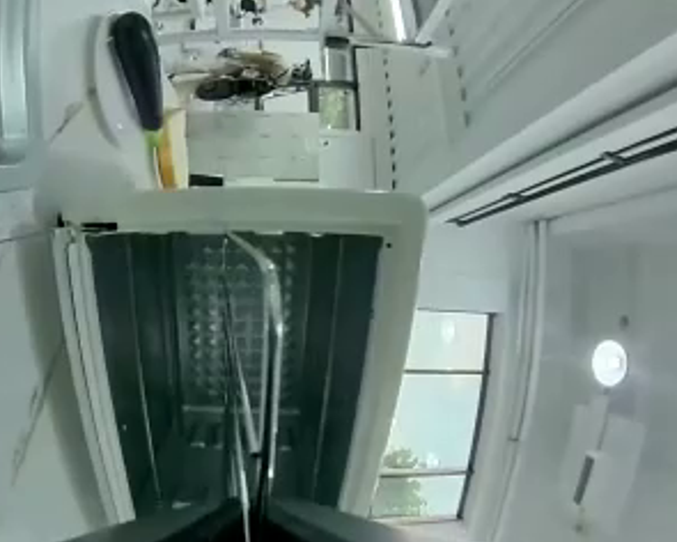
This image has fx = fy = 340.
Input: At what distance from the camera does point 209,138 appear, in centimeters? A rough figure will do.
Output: 399 centimeters
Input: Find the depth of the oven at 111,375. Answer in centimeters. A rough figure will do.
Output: 24 centimeters
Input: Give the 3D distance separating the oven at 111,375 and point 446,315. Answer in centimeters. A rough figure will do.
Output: 513 centimeters
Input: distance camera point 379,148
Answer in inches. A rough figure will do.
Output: 188 inches
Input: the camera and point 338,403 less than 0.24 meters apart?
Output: No
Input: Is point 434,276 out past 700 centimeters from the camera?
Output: No
